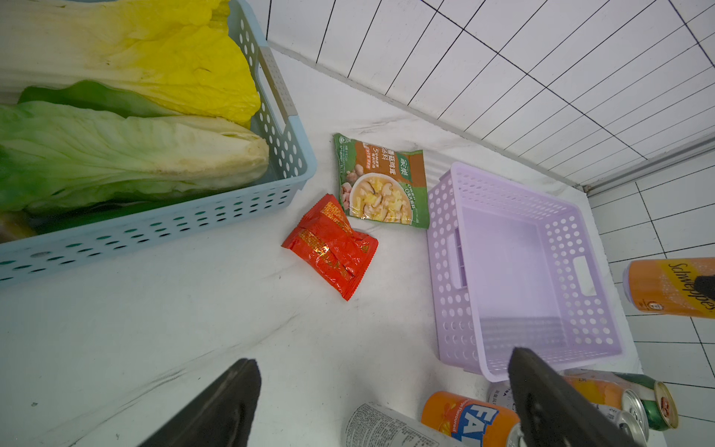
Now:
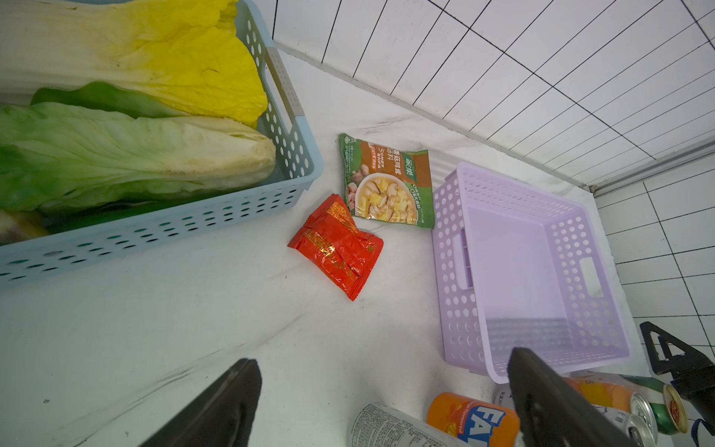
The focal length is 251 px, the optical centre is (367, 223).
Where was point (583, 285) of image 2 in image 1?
[577, 284]
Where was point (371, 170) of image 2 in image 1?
[365, 170]
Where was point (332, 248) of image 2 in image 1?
[326, 248]
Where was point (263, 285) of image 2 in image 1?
[257, 286]
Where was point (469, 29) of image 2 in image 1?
[463, 30]
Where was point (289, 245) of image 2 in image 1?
[283, 245]
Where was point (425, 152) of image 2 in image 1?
[419, 152]
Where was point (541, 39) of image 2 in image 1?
[534, 40]
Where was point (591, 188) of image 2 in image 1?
[585, 188]
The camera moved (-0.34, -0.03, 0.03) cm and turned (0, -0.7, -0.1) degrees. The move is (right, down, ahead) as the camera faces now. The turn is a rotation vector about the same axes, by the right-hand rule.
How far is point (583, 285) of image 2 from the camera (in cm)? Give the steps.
In image 1: (577, 284)
Lens distortion: small
With the camera's turn undone = (577, 284) rotated by (0, 0.7, 0.1) degrees = (582, 285)
Shift in x = 582 − 583 = -1 px, too small to triangulate
Depth ≈ 44.3 cm
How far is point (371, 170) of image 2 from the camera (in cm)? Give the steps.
In image 1: (365, 170)
Lens distortion: small
With the camera's turn undone = (365, 170) rotated by (0, 0.7, 0.1) degrees = (368, 170)
Shift in x = 368 − 371 = -3 px, too small to triangulate
Depth ≈ 36.1 cm
